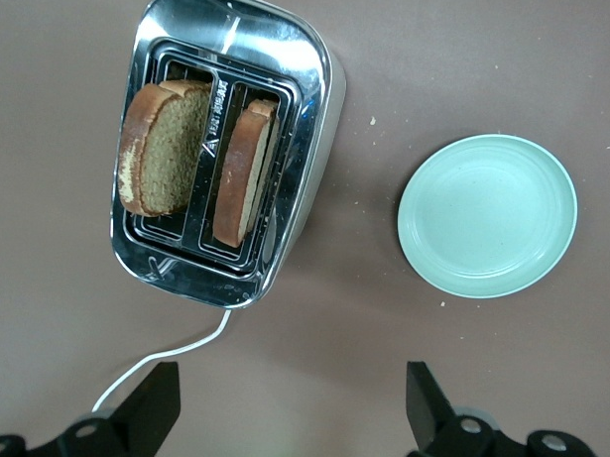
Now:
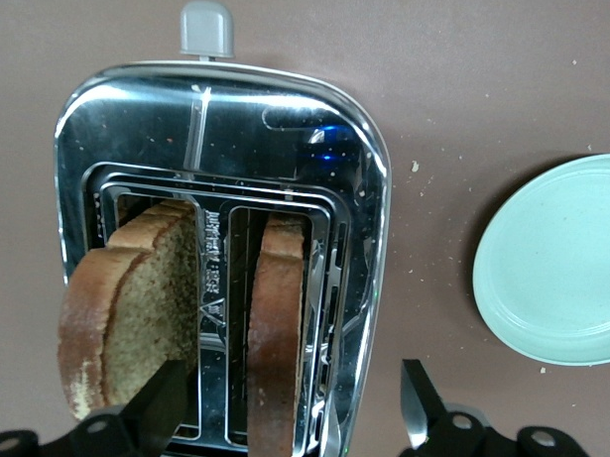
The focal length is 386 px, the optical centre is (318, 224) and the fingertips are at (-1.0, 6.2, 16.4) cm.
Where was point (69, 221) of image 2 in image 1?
[136, 72]
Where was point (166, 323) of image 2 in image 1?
[178, 153]
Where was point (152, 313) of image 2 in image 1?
[173, 138]
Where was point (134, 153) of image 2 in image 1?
[186, 35]
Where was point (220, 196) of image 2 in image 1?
[230, 74]
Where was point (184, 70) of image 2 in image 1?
out of view
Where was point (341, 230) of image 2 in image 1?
[296, 109]
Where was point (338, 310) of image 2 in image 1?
[285, 159]
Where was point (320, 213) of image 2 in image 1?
[285, 95]
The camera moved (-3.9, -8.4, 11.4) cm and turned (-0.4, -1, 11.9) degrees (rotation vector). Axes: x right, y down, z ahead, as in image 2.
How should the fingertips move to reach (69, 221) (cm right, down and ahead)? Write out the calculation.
Match in image 1: (136, 72)
Lens distortion: small
With the camera's turn undone = (136, 72) rotated by (0.4, 1, -11.9) degrees = (116, 110)
Shift in y = 110 - 221 = -111 px
Pixels from centre = 110 - 224 = -114 px
Depth = (focal length × move down - pixels from centre × move ahead) / shift = (386 × (-8.4) - (-114) × 11.4) / (-111) = (-3242.4 - (-1299.6)) / (-111) = -1942.8 / (-111) = 17.5 cm
Right of the camera = (x - centre x) × depth / focal length = (69 - 318) × 17.5 / 386 = -11.3 cm
Down from the camera = (y - centre y) × depth / focal length = (221 - 224) × 17.5 / 386 = -0.1 cm
From the fingertips = (right, down, depth) - fingertips = (-11.3, -0.1, 17.5) - (-1.0, 6.2, 16.4) = (-10.3, -6.3, 1.1) cm
Between the fingers? no
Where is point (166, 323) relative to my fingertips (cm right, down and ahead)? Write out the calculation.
Match in image 1: (178, 153)
Lens distortion: small
With the camera's turn undone = (178, 153) rotated by (0.4, 1, -11.9) degrees = (174, 180)
Shift in y = 180 - 323 = -143 px
Pixels from centre = 180 - 224 = -44 px
Depth = (focal length × move down - pixels from centre × move ahead) / shift = (386 × (-8.4) - (-44) × 11.4) / (-143) = (-3242.4 - (-501.6)) / (-143) = -2740.8 / (-143) = 19.2 cm
Right of the camera ≈ -7.7 cm
Down from the camera ≈ 5.0 cm
From the fingertips = (right, down, depth) - fingertips = (-7.7, 5.0, 19.2) - (-1.0, 6.2, 16.4) = (-6.7, -1.2, 2.8) cm
Between the fingers? no
